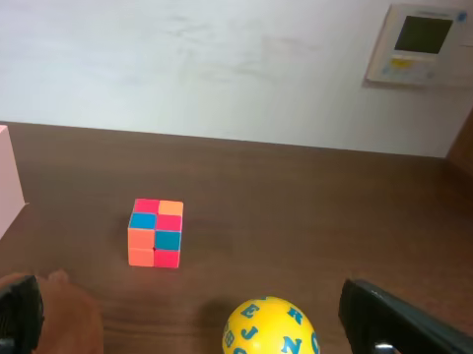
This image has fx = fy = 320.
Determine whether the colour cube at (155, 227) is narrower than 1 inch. No.
